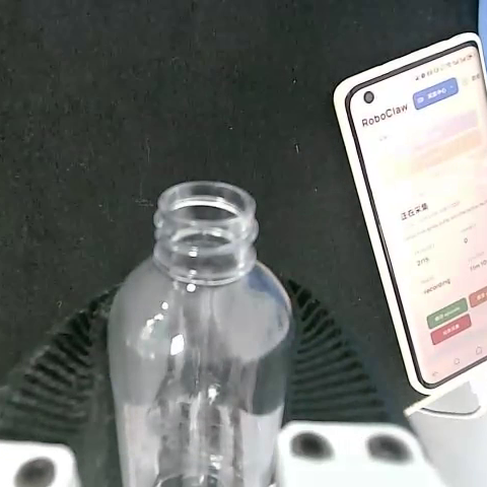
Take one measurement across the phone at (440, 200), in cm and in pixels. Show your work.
True span ≈ 15.4 cm
Edge pixels: (403, 57), (484, 366)
Span in pixels = √((484 − 403)² + (366 − 57)²) = 319 px
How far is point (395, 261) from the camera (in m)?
0.208
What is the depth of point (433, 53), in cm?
19.2
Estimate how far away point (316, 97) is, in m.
0.190
